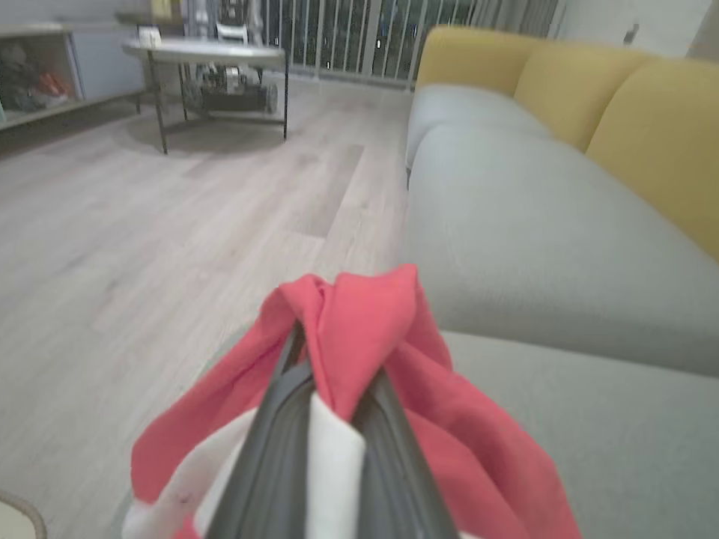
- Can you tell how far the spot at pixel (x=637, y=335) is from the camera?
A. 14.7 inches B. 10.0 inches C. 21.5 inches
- C.
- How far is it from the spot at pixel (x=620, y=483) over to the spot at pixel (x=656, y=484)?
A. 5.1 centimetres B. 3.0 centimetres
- B.
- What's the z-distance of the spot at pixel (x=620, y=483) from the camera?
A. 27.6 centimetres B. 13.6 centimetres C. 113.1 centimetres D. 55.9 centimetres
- A.
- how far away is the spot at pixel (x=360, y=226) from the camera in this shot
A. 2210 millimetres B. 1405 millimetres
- B.
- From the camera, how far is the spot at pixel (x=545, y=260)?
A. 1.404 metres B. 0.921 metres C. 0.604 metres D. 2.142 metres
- C.
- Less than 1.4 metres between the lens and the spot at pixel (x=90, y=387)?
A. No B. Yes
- B.
